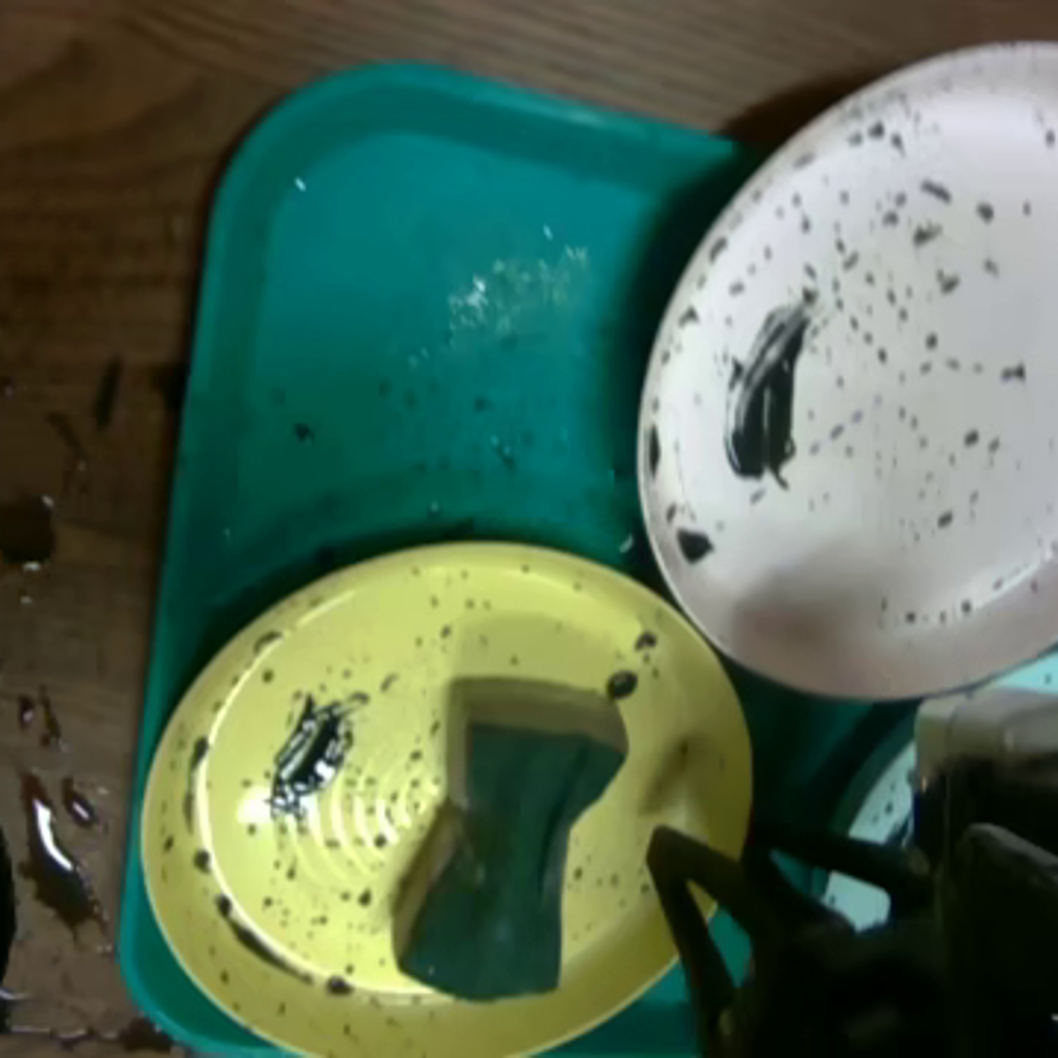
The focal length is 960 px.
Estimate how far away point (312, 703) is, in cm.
28.8
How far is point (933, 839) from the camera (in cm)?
22.0
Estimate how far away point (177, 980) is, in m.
0.30
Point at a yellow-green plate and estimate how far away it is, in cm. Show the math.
Location: (274, 880)
Opposite edges: (145, 799), (750, 799)
Span in pixels = 750 - 145 = 605 px
Actual span: about 18.8 cm
Distance from the camera = focal length * actual span / span in pixels = 960 * 18.8 / 605 = 29.8 cm
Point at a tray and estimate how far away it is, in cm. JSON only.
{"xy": [451, 216], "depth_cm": 25.4}
